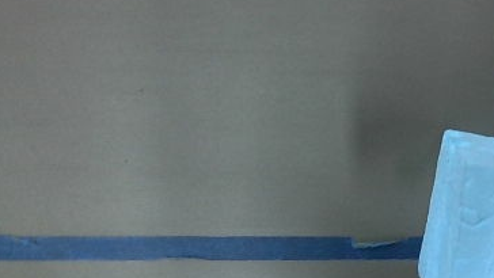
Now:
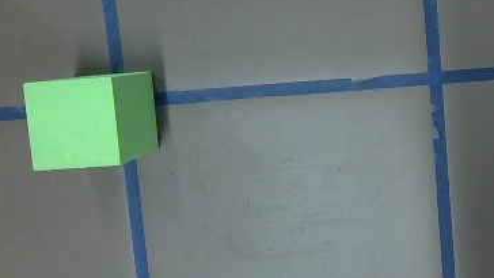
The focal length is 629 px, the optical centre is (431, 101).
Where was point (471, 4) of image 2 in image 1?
out of view
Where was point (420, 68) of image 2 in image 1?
hidden
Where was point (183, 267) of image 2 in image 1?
out of view
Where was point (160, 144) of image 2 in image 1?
out of view
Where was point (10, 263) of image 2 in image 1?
out of view
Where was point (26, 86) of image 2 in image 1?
out of view
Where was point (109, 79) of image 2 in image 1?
out of view
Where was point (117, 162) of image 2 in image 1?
out of view
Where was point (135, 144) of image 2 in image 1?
out of view
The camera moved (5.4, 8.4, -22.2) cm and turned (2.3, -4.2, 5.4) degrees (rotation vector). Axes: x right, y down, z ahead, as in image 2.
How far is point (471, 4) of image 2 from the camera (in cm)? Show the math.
In image 1: out of view, so can't triangulate
Depth by eye ≈ 47.2 cm
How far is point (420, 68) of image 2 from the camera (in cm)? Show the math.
In image 1: hidden, so can't triangulate
Depth by eye ≈ 47.6 cm
